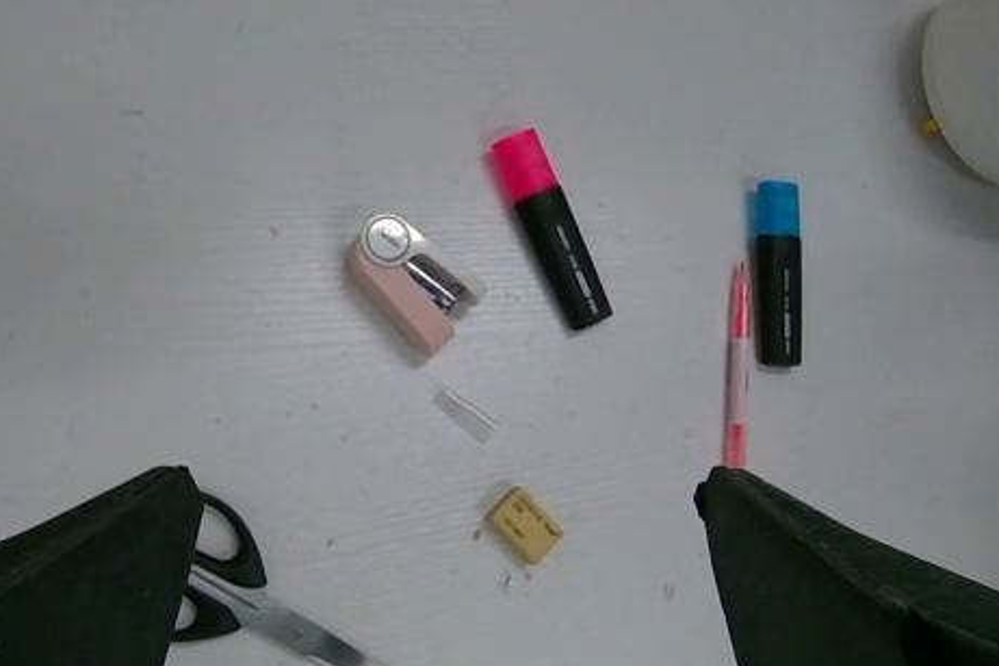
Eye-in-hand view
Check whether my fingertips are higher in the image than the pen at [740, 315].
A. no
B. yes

A.

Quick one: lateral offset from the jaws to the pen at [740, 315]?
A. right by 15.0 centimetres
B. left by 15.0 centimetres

A.

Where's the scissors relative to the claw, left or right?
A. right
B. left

B.

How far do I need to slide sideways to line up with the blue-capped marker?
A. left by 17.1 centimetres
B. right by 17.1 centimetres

B.

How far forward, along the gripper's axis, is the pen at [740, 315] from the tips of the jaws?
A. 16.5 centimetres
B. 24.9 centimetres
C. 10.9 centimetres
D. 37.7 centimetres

B.

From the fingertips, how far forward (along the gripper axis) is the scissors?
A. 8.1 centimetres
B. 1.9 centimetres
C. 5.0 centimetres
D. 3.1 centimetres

A.

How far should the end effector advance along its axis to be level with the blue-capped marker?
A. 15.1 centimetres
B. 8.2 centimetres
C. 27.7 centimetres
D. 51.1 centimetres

C.

